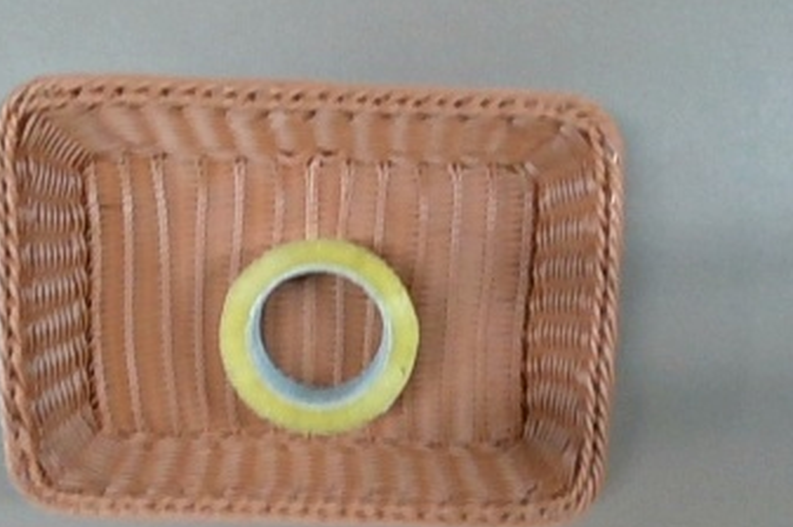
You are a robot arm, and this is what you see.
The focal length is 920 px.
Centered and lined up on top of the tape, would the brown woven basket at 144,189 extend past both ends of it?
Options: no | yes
yes

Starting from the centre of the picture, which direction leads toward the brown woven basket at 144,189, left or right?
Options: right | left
left

